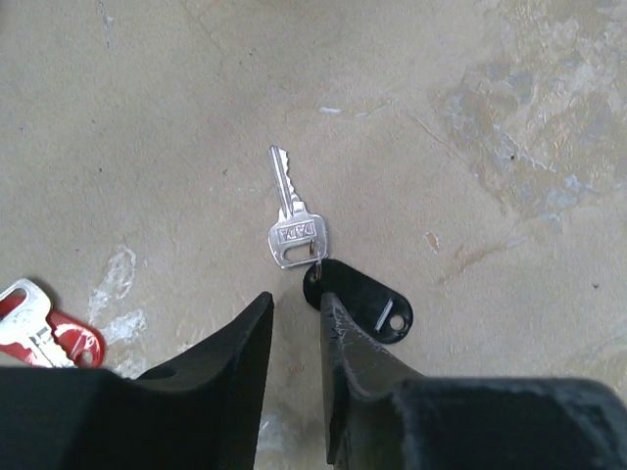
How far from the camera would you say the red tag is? 0.154 m
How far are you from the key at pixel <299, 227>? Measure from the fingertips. 0.033 m
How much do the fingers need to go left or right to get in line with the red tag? left: 0.089 m
